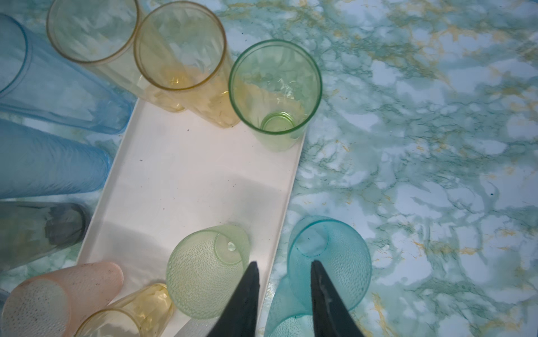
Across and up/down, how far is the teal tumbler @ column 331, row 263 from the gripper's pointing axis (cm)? The alignment correction needed for the teal tumbler @ column 331, row 263 in the end effector's frame is 4.8 centimetres right and 7.0 centimetres down.
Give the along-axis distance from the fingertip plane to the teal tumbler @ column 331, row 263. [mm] Along where the gripper points, the separation between its tips and the teal tumbler @ column 331, row 263 is 59 millimetres.
